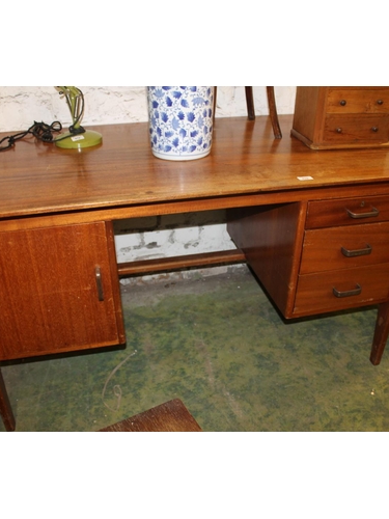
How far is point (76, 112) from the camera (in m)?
1.558
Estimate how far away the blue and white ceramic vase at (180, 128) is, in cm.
134.1
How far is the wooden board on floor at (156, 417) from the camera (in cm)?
96.4
